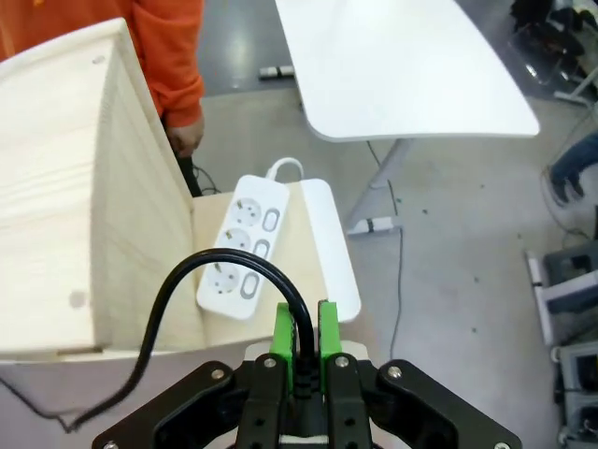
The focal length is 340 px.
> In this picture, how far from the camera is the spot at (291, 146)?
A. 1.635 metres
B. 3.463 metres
A.
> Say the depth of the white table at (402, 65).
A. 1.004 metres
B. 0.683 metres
B.
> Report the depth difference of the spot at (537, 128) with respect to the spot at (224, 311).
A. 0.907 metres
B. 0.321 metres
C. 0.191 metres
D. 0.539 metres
B.
